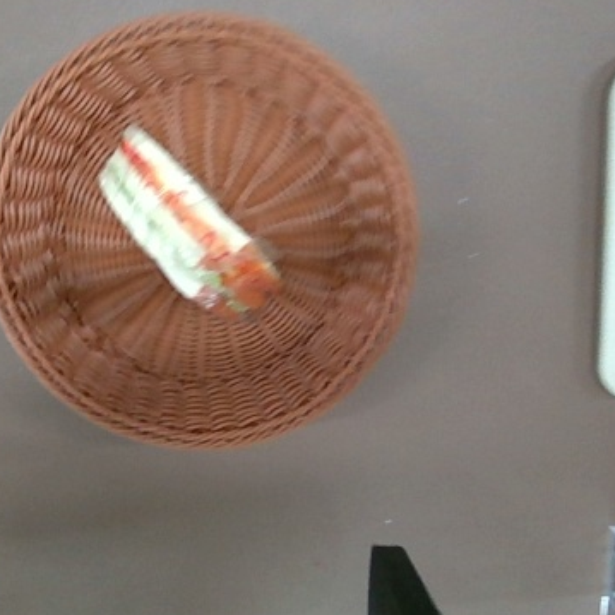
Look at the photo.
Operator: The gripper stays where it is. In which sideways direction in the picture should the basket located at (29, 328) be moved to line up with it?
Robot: Right
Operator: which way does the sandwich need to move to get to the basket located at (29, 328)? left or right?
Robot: Left
